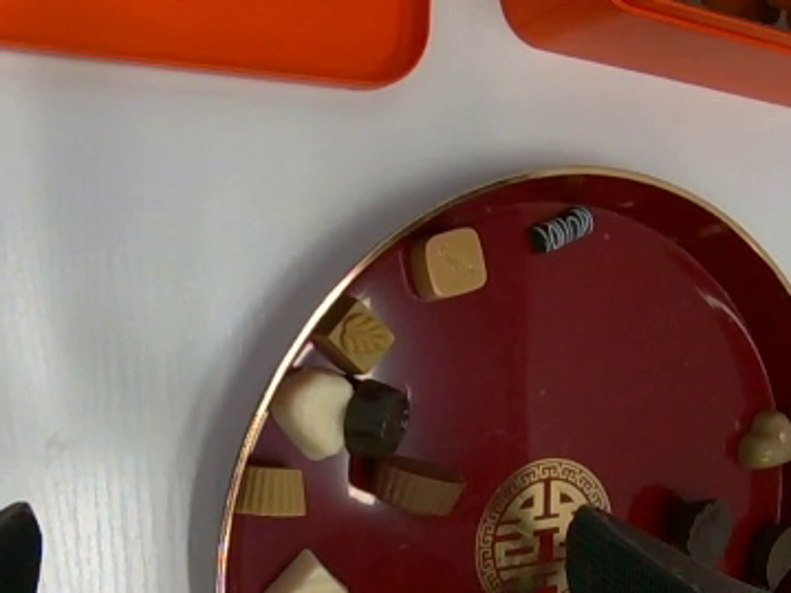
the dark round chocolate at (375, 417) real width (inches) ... 1
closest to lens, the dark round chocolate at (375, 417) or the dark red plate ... dark round chocolate
